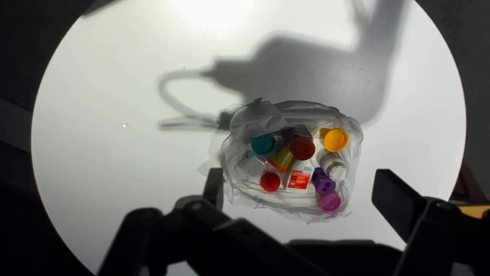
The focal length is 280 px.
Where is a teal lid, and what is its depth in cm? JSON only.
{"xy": [264, 141], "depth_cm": 57.8}
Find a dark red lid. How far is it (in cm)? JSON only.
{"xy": [301, 147], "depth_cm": 55.9}
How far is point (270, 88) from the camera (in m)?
0.581
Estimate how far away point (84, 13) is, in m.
0.508
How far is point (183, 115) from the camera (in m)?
0.597
